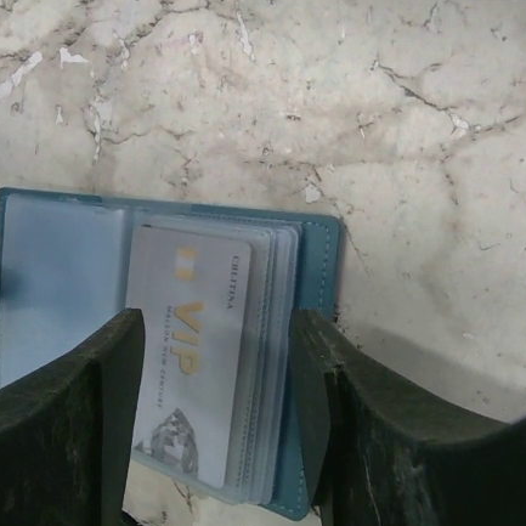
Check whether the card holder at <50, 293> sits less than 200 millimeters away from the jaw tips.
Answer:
yes
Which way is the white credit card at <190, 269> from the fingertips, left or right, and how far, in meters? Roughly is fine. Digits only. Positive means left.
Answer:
0.01
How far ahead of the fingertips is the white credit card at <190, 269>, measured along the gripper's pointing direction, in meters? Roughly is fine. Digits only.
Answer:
0.03
